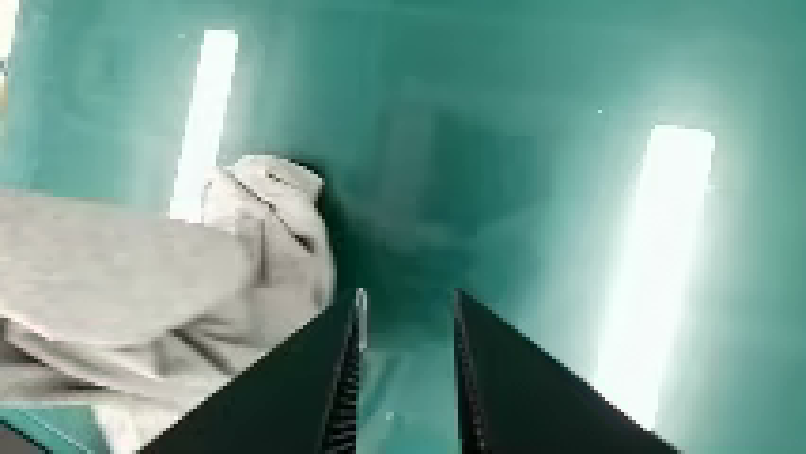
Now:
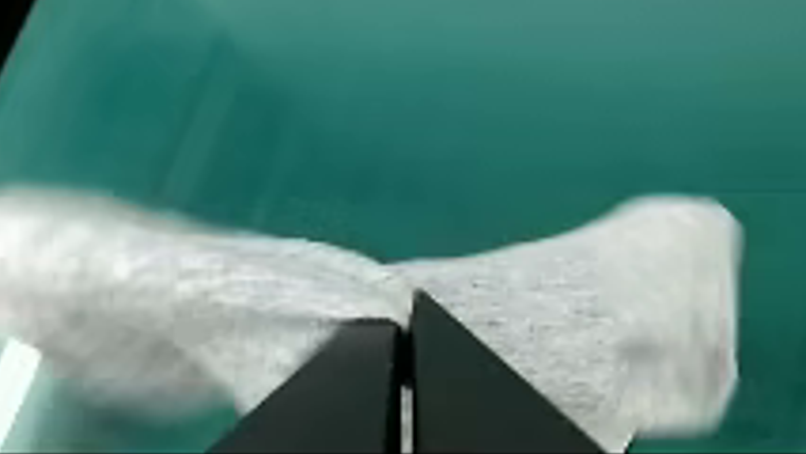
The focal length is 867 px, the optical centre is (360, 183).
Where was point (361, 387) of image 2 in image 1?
on the gripper
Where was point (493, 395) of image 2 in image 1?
on the gripper
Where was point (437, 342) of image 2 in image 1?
on the gripper
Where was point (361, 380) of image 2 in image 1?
on the gripper
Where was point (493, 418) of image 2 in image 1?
on the gripper
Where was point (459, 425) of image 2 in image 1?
on the gripper
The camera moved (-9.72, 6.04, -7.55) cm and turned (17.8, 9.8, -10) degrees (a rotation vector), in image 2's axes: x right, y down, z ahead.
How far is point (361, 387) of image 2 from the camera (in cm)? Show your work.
Match in image 1: it moves with the camera, so can't triangulate
Estimated depth ≈ 12.3 cm
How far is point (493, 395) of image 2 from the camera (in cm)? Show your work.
Match in image 1: it moves with the camera, so can't triangulate
Estimated depth ≈ 11.9 cm
